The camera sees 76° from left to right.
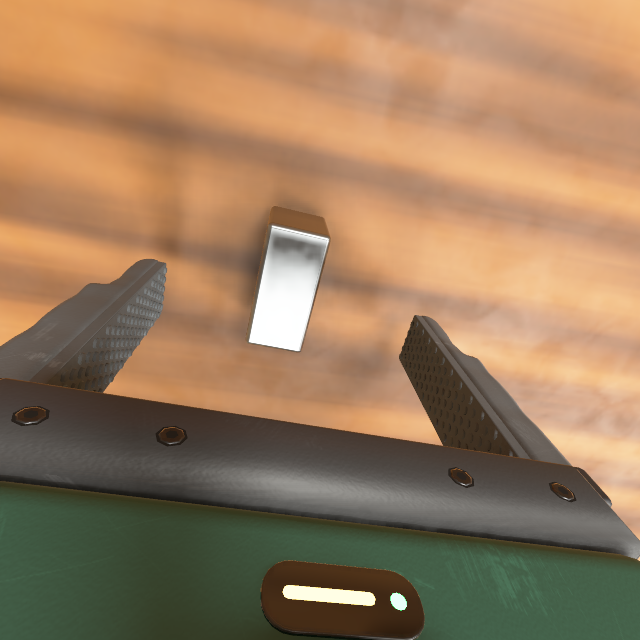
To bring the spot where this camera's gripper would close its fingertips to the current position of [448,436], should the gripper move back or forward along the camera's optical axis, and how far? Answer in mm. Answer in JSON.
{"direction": "back", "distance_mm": 46}

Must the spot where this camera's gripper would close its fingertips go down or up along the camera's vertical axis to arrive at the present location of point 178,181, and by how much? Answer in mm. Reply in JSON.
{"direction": "up", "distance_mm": 60}

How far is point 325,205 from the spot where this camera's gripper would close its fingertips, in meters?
0.055

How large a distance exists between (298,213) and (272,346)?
0.062 m

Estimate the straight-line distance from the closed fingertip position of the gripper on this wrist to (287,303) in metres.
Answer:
0.011

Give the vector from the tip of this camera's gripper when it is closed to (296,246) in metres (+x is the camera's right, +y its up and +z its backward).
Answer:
(0.004, 0.027, 0.021)

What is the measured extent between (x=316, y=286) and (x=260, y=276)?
0.024 m

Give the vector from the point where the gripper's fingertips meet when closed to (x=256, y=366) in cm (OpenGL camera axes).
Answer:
(-2.2, -2.9, -4.3)

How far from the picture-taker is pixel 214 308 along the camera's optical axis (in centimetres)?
21.2

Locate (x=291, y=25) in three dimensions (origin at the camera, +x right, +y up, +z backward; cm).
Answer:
(-1.2, 12.0, -16.7)

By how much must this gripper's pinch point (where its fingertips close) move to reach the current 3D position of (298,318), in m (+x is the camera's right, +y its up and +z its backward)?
(0.004, -0.002, 0.007)

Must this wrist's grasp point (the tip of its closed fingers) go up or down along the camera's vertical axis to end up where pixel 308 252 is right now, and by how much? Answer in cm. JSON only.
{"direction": "up", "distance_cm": 2.4}

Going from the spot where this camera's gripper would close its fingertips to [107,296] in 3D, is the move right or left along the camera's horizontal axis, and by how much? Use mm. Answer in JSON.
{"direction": "left", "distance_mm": 53}

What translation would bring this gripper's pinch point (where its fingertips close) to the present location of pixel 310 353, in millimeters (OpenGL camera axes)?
(8, -21, -42)

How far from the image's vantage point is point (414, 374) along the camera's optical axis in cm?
17.5

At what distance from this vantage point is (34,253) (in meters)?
0.195

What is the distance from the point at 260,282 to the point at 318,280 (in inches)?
0.95

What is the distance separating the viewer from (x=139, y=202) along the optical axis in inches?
7.45

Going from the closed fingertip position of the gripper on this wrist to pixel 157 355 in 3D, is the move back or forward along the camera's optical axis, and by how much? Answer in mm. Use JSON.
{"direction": "forward", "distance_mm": 35}

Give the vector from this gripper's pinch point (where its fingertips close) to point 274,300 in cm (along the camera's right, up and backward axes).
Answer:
(-0.6, 0.5, 1.2)
